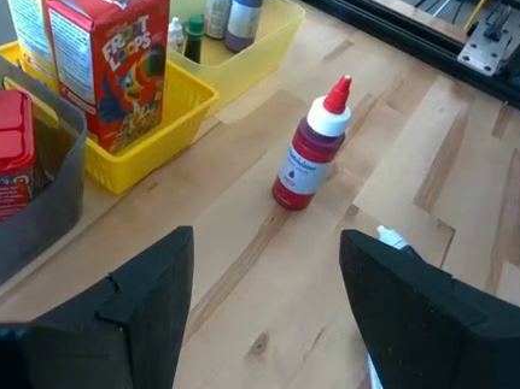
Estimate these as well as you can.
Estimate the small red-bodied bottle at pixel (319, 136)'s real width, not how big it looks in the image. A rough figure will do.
3 centimetres
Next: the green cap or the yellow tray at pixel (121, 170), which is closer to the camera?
the yellow tray
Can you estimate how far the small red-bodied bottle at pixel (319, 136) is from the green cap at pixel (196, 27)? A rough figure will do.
18 centimetres
